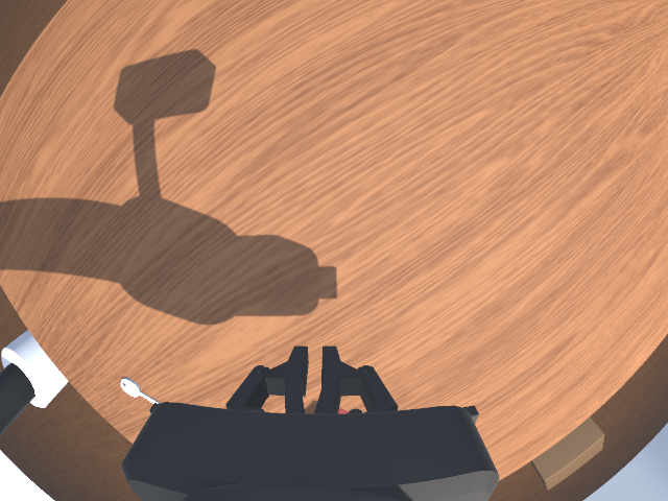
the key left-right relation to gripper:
left
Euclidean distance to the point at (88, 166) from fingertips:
8 in
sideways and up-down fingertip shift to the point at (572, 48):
right by 8 in, then up by 8 in
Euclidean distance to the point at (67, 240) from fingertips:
9 in
